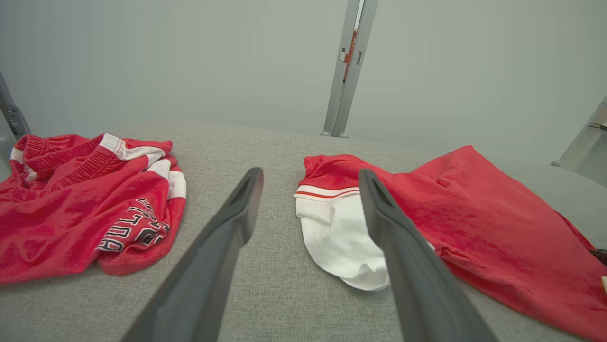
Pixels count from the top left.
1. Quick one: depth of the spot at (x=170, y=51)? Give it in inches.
25.0 inches
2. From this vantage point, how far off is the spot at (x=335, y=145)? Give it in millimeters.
423 millimeters
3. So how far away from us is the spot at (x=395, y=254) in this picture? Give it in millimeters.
69 millimeters
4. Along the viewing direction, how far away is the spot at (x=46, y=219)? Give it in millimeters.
182 millimeters
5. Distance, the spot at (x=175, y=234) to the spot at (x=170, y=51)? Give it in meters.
0.620 meters
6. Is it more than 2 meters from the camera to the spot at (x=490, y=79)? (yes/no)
no
